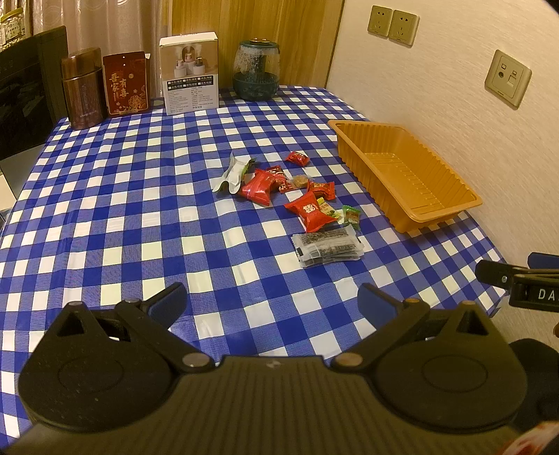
[request] The point at (222, 42): less than 0.3 m from camera? Return a boolean.
[reply] false
[request] Compute the depth of the point at (379, 179) in camera coordinates. (Unit: meters) Number only.
[reply] 0.355
[request] quick check: the point at (489, 225) or the point at (416, 316) closer to cam?
[reply] point at (416, 316)
[request] Depth of the point at (81, 371) from the viewer in meters? Number only.
[reply] 0.044
[request] is the point at (229, 253) closer than 0.7 m to the camera
Return a boolean.
[reply] true
[request] If I'm looking through this camera, how far away is the point at (173, 64) in meters? Number only.
[reply] 0.474
